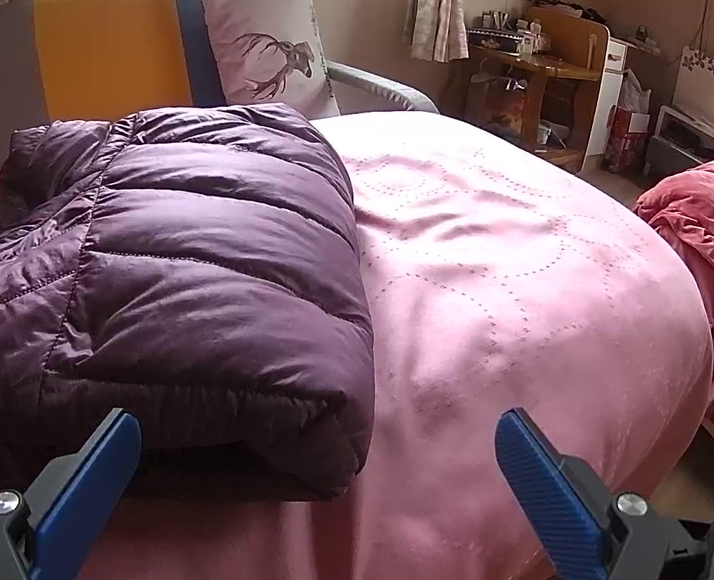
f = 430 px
I want to know how far the bed near (x=492, y=314) is from pixel (x=294, y=161).
About 16.1 cm.
How much greater is the camera distance to the bed near (x=492, y=314) than to pixel (x=265, y=196)?
About 7.9 cm.
Identify whichever of pixel (x=481, y=459) and pixel (x=193, y=234) lies farther from the camera.
Pixel (x=481, y=459).
Which has the larger distance to the camera, pixel (x=321, y=442) or pixel (x=294, y=161)?
Pixel (x=294, y=161).
